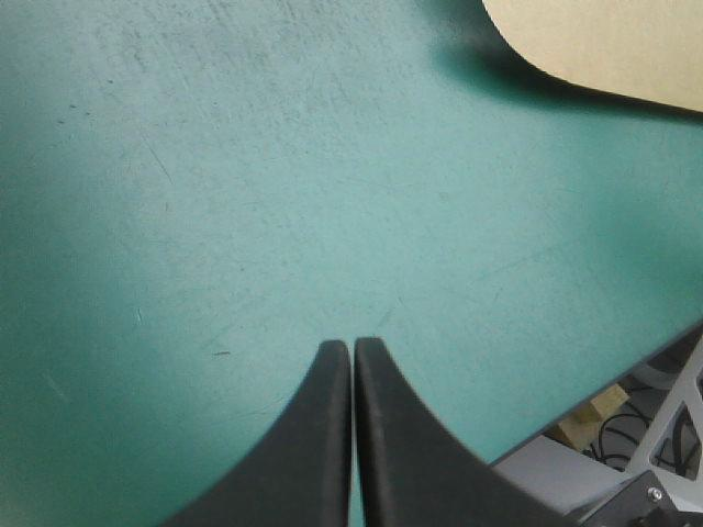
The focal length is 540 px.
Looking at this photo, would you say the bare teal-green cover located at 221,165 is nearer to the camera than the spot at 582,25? yes
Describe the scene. A worn teal-green surface with small scratches and marks fills most of the view, and a pale tan object with a curved edge is partly visible at the top right. Two dark gripper fingers reach in from the bottom. Past the surface's edge at the lower right are grey metal parts, black cables and a small tan block-like object.
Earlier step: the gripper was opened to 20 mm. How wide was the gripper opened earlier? The gripper was opened to 20 mm.
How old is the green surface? Can't tell from the photo.
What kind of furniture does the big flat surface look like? Table
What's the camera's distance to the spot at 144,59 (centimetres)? 38.0cm
